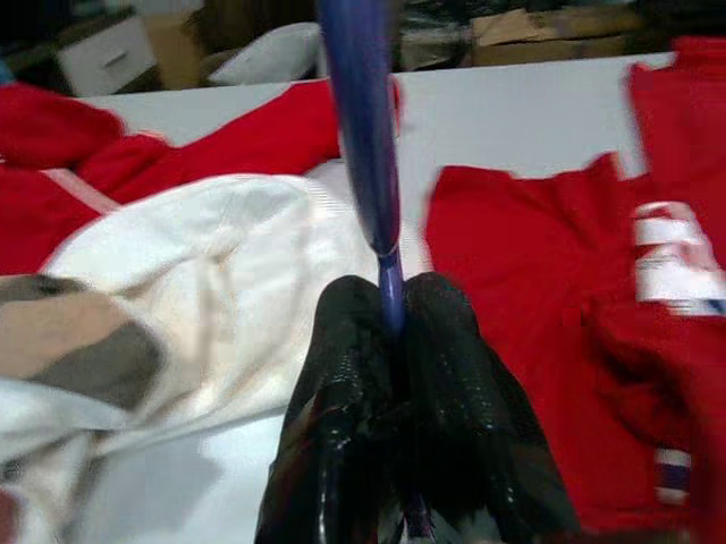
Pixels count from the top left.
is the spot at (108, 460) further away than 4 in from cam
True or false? True.
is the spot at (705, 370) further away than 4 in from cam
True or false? True.
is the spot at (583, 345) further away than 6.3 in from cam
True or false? True.
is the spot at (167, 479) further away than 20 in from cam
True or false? False.
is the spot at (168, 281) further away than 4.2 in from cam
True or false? True.
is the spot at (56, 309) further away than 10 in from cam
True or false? False.
